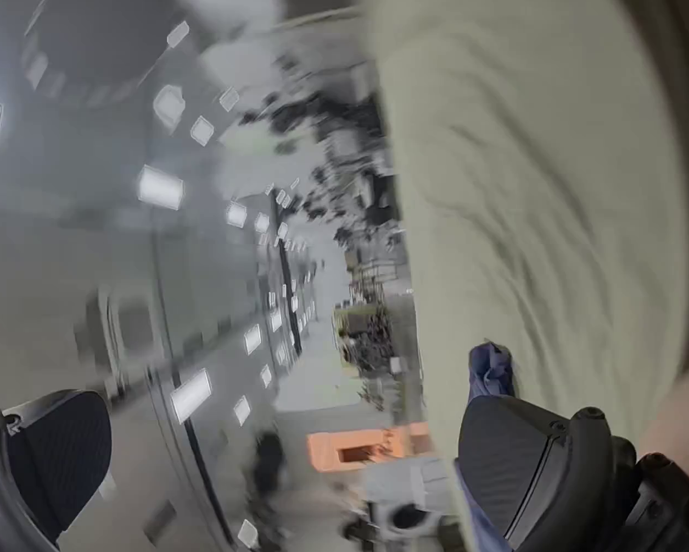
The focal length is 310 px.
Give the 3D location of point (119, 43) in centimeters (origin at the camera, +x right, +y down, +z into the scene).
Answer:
(-110.7, -119.0, 99.1)

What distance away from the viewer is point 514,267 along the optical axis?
40.4 centimetres

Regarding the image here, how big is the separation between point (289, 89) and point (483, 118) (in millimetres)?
2610

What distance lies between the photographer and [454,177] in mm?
539

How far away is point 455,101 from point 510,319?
0.345 meters

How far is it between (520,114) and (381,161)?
11.250 feet

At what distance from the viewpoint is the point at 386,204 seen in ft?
13.795

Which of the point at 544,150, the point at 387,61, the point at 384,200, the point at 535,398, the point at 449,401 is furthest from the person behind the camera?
the point at 384,200

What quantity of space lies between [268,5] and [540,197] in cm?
142.0

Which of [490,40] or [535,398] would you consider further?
[535,398]

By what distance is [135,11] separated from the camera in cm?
90.0

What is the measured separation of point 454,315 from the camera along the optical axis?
763 mm

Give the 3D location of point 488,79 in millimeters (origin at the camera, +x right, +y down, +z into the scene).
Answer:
(191, -234, 315)

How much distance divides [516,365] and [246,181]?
6.677m

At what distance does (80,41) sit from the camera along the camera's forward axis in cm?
81.8

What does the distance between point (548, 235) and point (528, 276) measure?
0.077 meters

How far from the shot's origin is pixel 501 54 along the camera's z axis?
0.266 metres

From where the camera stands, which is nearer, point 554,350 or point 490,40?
point 490,40

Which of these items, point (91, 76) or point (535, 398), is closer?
point (535, 398)

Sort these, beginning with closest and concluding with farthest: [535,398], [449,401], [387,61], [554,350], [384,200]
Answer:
[554,350], [535,398], [387,61], [449,401], [384,200]

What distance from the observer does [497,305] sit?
1.601 ft

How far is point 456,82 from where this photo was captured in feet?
1.310

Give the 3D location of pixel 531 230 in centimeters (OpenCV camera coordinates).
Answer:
(22.8, -4.8, 33.6)
